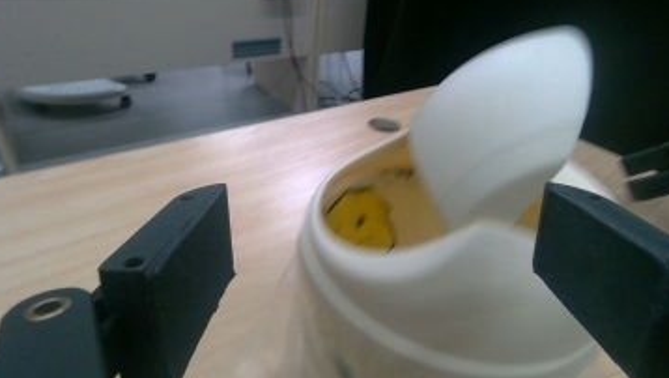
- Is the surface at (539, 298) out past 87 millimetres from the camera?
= yes
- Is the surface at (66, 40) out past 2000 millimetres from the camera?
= no
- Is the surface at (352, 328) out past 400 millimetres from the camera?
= no
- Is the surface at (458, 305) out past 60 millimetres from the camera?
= yes
